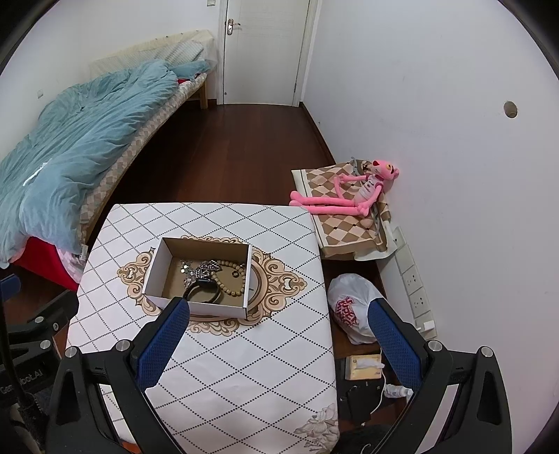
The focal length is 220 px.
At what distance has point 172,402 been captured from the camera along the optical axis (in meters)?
0.241

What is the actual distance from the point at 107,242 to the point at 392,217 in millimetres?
976

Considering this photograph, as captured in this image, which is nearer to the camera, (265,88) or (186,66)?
(186,66)

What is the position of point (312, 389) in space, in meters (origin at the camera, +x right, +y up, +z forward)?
(0.057, -0.278, 0.290)

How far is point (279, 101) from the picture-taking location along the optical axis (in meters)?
2.189

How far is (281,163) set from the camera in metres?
1.461

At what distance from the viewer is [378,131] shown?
2.818 feet

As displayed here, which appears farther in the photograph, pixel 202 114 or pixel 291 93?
pixel 291 93

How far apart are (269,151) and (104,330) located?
148.7 centimetres

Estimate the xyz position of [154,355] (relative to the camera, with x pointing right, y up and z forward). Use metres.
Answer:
(-0.050, -0.051, 0.064)

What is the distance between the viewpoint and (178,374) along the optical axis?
0.913ft

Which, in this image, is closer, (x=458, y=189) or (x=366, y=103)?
(x=458, y=189)

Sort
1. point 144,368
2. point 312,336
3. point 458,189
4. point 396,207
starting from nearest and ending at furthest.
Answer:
point 144,368
point 312,336
point 458,189
point 396,207

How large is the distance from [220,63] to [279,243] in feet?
7.342

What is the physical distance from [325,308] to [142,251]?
1.376 ft

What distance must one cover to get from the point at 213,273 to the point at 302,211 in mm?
272

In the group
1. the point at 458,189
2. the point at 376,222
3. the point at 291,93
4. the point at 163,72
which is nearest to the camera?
the point at 458,189

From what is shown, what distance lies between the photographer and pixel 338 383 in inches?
24.10

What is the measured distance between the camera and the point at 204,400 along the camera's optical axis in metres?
0.256

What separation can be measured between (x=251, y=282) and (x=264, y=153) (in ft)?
4.192

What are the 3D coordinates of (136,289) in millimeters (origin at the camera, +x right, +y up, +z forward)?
(-296, -127, 363)

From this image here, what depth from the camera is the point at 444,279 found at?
1.640ft

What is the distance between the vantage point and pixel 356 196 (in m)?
0.869
